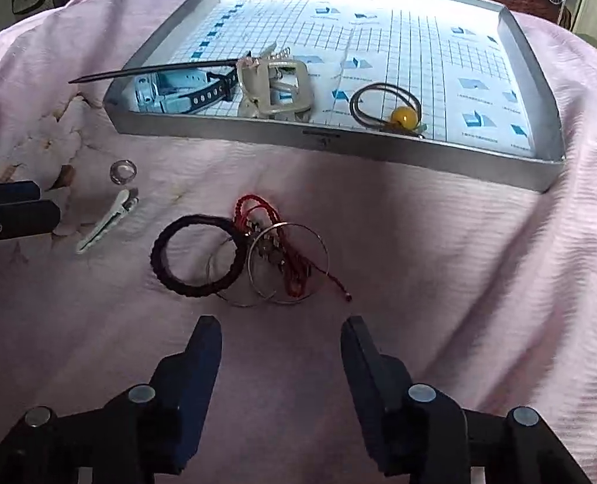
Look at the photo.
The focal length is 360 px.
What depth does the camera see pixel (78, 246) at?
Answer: Estimated at 21.6 centimeters.
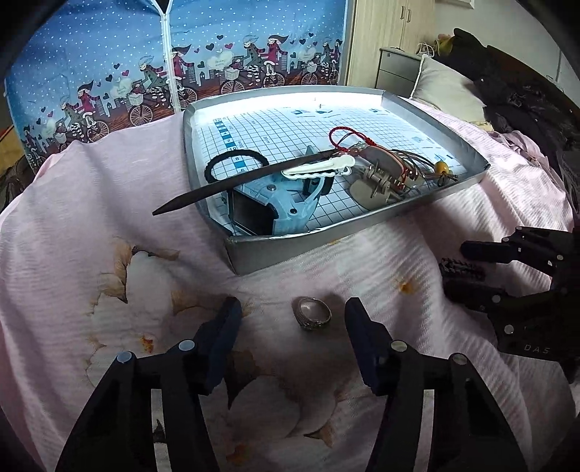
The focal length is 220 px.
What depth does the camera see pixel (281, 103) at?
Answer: Estimated at 28.2 centimeters.
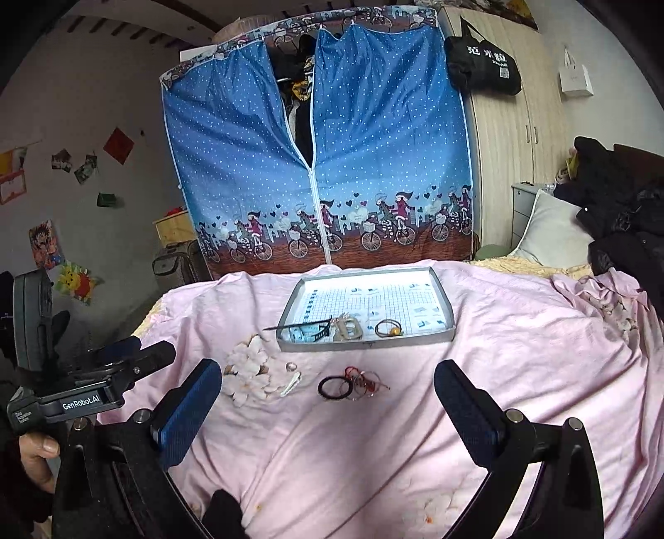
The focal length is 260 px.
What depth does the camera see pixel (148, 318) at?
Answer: Estimated at 69.9 centimeters.
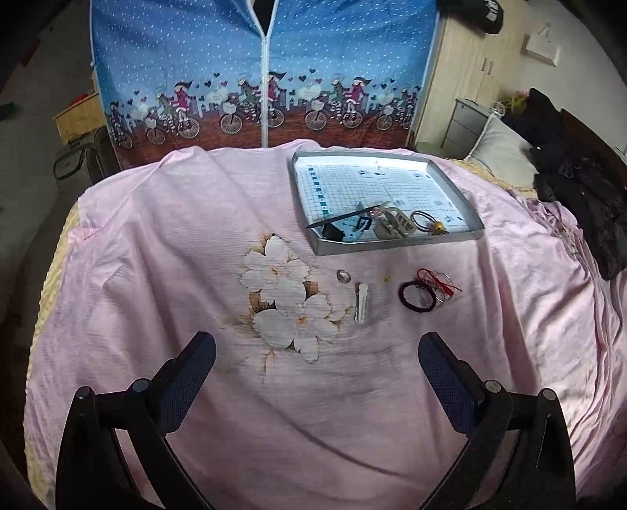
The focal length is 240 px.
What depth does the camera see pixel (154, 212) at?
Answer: Estimated at 32.3 centimeters.
